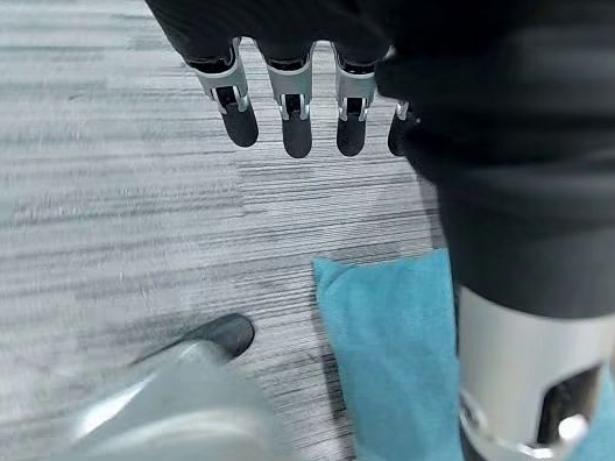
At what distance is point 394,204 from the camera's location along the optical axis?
0.681 meters

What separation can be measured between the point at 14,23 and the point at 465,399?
0.814 m

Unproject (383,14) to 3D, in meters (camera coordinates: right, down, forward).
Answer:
(0.012, -0.034, 0.058)

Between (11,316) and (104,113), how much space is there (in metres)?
0.331

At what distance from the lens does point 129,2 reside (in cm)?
64.9

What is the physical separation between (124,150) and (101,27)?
0.729ft

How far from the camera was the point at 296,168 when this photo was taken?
2.130 ft

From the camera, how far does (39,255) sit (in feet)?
1.795

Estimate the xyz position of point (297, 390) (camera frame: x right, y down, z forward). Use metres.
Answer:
(-0.015, 0.254, 0.575)

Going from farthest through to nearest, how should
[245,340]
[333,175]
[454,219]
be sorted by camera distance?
[333,175], [245,340], [454,219]

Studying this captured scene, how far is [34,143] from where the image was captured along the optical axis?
0.575m

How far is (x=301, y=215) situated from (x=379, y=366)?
279 millimetres

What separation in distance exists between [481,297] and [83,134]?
0.672 metres

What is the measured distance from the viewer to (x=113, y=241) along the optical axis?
0.569 m

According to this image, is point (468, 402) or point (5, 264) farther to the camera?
point (5, 264)

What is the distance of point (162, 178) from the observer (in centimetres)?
60.0

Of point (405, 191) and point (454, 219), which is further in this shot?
point (405, 191)

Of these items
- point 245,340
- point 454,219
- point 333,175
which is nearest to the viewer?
point 454,219

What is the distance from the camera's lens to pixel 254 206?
619 mm

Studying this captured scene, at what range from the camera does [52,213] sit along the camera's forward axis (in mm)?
561

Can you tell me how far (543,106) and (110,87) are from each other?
703 millimetres

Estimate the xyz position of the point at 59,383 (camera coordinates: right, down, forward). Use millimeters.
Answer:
(-347, 216, 523)

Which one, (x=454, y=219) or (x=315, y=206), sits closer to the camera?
(x=454, y=219)
